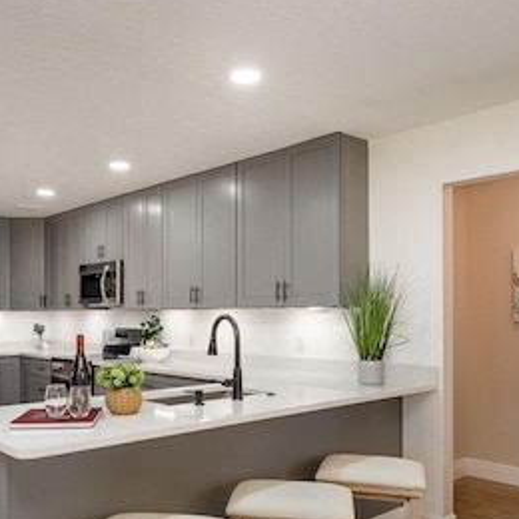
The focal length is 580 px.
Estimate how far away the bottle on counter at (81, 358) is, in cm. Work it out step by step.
Edge pixels: (84, 334), (79, 385)
True size ≈ 20.4 cm
Apparent size = √((84 - 79)² + (385 - 334)²) = 51 px
Distance from the camera = focal length · true size / apparent size = 580 · 20.4 / 51 = 232.0 cm
